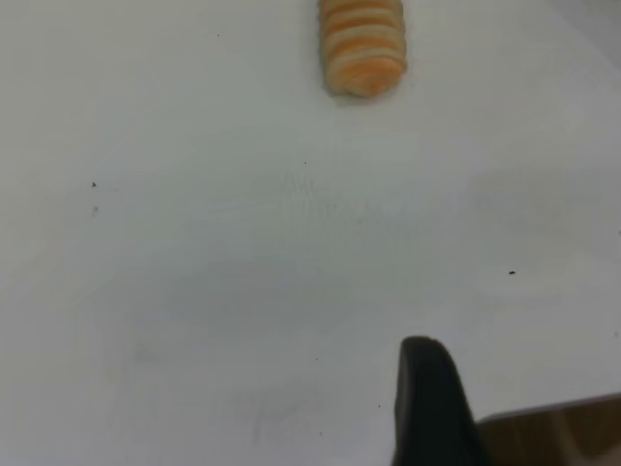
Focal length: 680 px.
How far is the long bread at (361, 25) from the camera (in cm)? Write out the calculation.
Real size ≈ 6.5 cm
Edge pixels: (320, 27), (405, 24)
Size in the image = √((405 − 320)² + (27 − 24)²) = 85 px
Distance from the camera = focal length × real size / size in the image = 680 × 6.5 / 85 = 52.0 cm
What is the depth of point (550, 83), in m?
0.538
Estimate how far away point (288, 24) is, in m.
0.570
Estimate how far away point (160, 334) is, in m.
0.450
